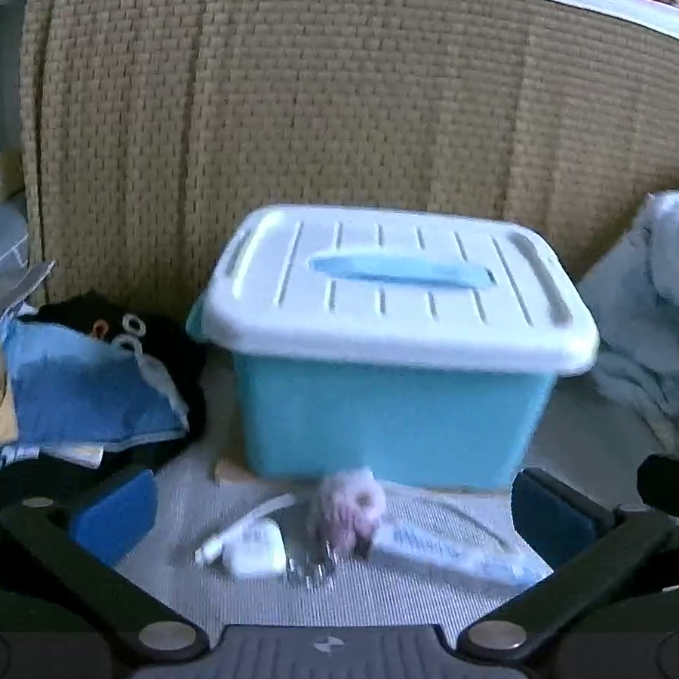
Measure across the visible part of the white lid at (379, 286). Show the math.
Real size ≈ 26.2 cm
Endpoints: (213, 276), (581, 300)
Apparent size = √((581 - 213)² + (300 - 276)²) = 369 px
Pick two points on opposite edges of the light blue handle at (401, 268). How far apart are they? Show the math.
Real size ≈ 13.7 cm
Endpoints: (311, 261), (492, 276)
Apparent size = √((492 - 311)² + (276 - 261)²) = 182 px
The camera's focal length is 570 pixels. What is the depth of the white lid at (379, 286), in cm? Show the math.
Depth = focal length · real size / apparent size = 570 · 26.2 / 369 = 40.5 cm
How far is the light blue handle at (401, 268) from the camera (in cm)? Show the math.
Depth = focal length · real size / apparent size = 570 · 13.7 / 182 = 42.9 cm
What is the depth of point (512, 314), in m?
0.363
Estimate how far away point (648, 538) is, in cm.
7.9
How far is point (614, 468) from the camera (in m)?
0.456
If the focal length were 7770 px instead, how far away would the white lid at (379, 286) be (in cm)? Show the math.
Depth = focal length · real size / apparent size = 7770 · 26.2 / 369 = 551.7 cm
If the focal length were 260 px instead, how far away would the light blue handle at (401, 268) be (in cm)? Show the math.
Depth = focal length · real size / apparent size = 260 · 13.7 / 182 = 19.6 cm
